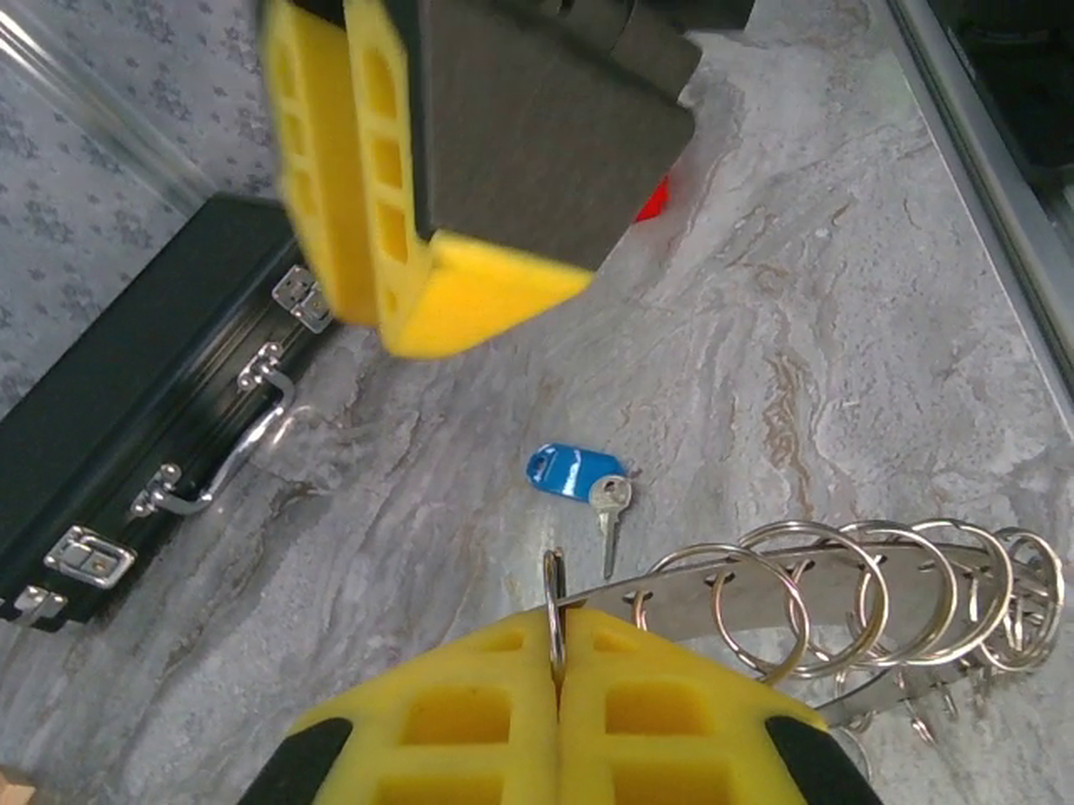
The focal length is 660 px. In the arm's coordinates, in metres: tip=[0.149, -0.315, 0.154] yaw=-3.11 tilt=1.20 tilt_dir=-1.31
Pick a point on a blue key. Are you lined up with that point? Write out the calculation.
Blue key: pixel (574, 468)
Spot straight below the gripper: (790, 797)
Offset right in the picture ~ -0.060 m
Offset up in the picture ~ 0.124 m
Picture right, in the arm's axes = (cos(yaw), sin(yaw)) = (cos(-3.11), sin(-3.11)) = (-1.000, -0.032)
Picture up, in the arm's axes = (-sin(yaw), cos(yaw)) = (0.032, -1.000)
Move = offset right * picture right + offset up * picture up = -0.060 * (-1.000, -0.032) + 0.124 * (0.032, -1.000) = (0.064, -0.122) m
Target = tip + move = (0.149, -0.315) + (0.064, -0.122) = (0.213, -0.437) m
Length of the move = sqrt(0.064**2 + (-0.122)**2) = 0.138 m
Lined up (within 0.02 m)? 0.138 >= 0.02, so no
